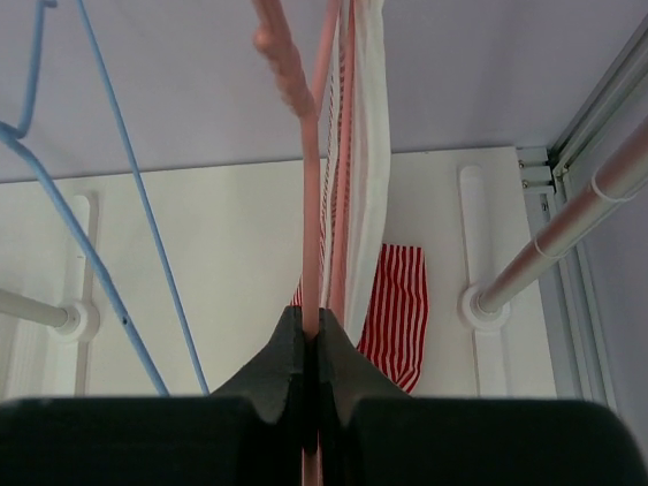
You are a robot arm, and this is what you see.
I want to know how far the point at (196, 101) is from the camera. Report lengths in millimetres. Looks like 516 millimetres.
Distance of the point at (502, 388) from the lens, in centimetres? Depth: 50.0 centimetres.
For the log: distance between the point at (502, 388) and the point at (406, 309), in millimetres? That's roughly 138 millimetres.
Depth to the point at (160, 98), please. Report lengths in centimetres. It's 50.7 centimetres away.
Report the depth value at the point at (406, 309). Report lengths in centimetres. 55.1 centimetres, roughly.
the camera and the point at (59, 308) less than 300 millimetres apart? No.
